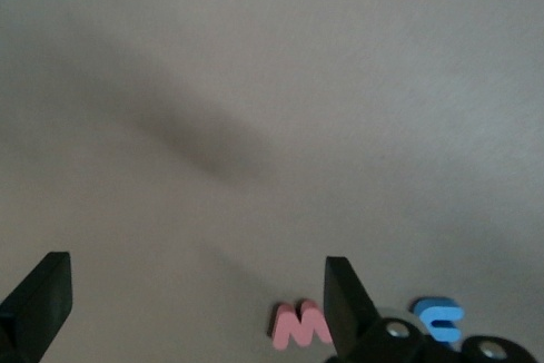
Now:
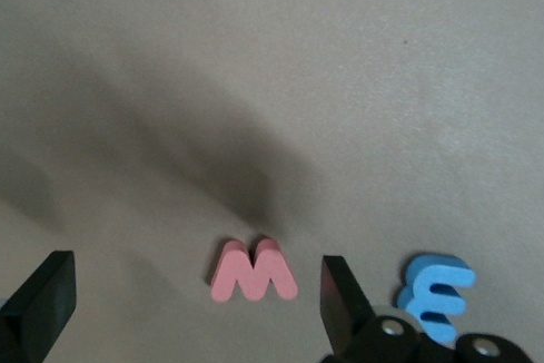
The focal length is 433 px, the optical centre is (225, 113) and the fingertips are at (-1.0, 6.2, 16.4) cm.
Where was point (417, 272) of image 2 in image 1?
[420, 312]
